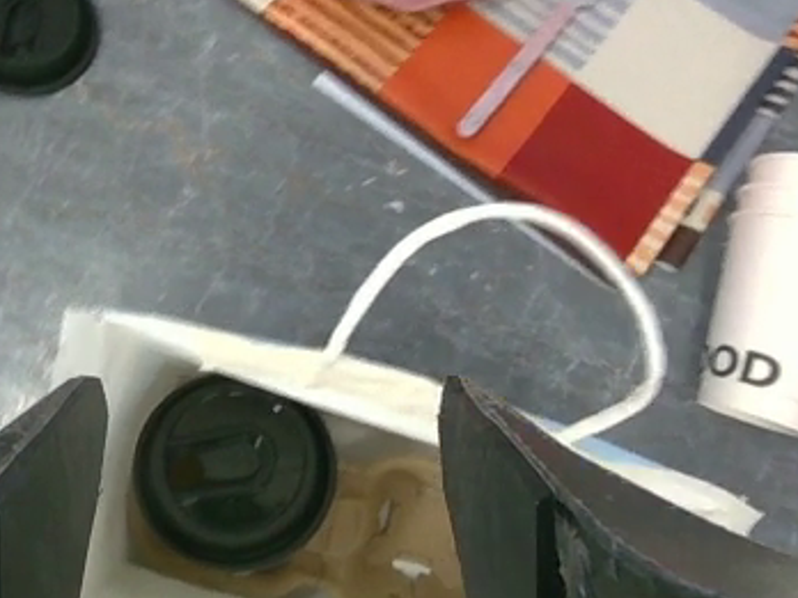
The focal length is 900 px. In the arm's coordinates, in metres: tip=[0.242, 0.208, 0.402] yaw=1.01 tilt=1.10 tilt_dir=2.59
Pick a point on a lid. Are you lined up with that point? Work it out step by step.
Lid: pixel (232, 461)
Going straight down, the gripper lands at: (290, 451)
Gap right in the image ≈ -0.025 m
Gap up in the image ≈ -0.005 m
Image right, in the arm's axes = (cos(yaw), sin(yaw)) = (cos(1.01), sin(1.01)) = (0.532, 0.847)
Image up, in the arm's axes = (-sin(yaw), cos(yaw)) = (-0.847, 0.532)
Move = gap right × image right + gap up × image up = -0.025 × (0.532, 0.847) + (-0.005) × (-0.847, 0.532) = (-0.009, -0.024) m
Target = tip + move = (0.242, 0.208) + (-0.009, -0.024) = (0.233, 0.184) m
Length of the move = √((-0.009)² + (-0.024)²) = 0.026 m
Lined up (within 0.02 m)? 0.026 ≥ 0.02, so no
